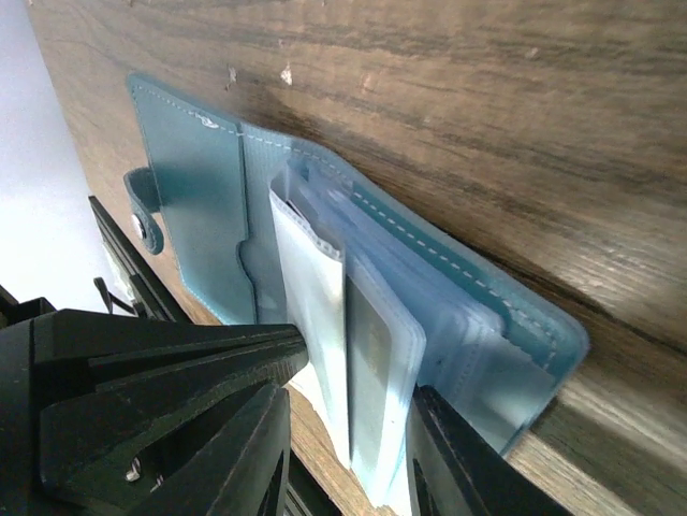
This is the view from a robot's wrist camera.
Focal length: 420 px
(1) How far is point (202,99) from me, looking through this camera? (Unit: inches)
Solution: Somewhere near 6.4 inches.
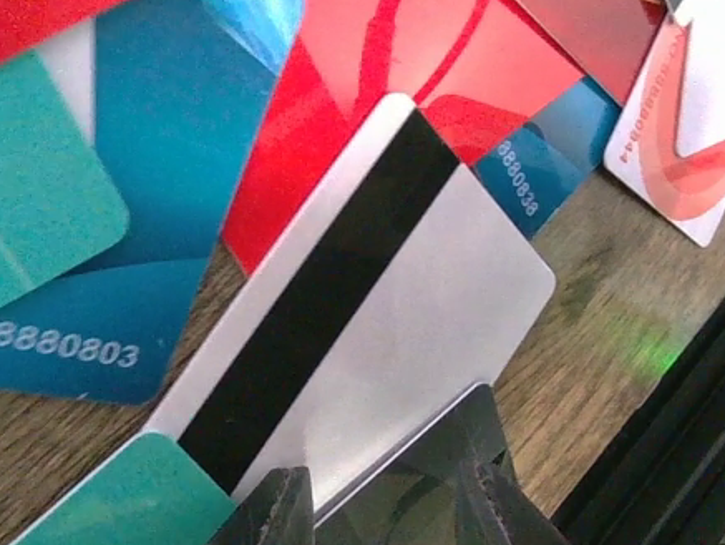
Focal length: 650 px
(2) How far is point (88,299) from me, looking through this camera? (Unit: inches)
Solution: Somewhere near 2.9 inches.
